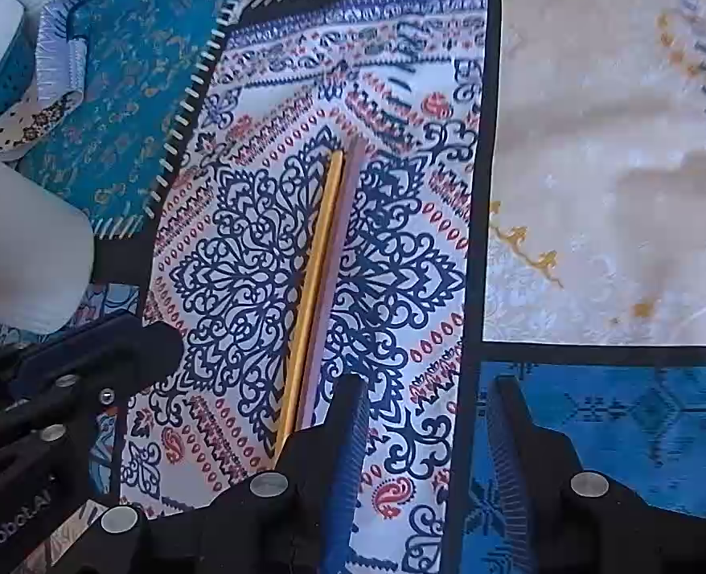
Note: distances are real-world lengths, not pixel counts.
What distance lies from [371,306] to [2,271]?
0.633 feet

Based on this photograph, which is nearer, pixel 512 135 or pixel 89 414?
pixel 89 414

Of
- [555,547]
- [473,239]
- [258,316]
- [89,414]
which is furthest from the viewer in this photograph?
[258,316]

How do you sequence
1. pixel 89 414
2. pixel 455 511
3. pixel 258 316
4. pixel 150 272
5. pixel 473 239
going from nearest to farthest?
pixel 89 414, pixel 455 511, pixel 473 239, pixel 258 316, pixel 150 272

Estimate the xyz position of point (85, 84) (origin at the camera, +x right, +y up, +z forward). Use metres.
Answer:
(-0.229, 0.163, 0.347)

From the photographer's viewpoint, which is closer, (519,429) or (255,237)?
(519,429)

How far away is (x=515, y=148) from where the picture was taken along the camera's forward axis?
188 millimetres

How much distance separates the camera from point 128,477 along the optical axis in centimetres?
22.1

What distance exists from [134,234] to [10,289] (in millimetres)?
80

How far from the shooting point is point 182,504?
205mm

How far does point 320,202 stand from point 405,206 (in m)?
0.042

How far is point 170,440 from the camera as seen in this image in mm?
216

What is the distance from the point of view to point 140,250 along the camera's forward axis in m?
0.256

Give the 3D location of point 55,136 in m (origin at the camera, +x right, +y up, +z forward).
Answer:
(-0.248, 0.118, 0.342)

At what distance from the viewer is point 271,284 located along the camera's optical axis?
0.710 ft

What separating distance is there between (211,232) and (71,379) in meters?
0.126

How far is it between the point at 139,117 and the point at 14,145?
0.171m

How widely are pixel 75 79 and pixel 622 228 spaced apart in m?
0.394

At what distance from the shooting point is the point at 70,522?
9.04 inches

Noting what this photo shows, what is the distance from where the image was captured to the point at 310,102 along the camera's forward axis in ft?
0.767

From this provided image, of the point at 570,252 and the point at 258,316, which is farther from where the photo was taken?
the point at 258,316

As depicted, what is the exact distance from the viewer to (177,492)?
207mm

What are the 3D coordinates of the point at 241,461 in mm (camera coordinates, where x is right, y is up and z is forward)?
(-49, -73, 199)
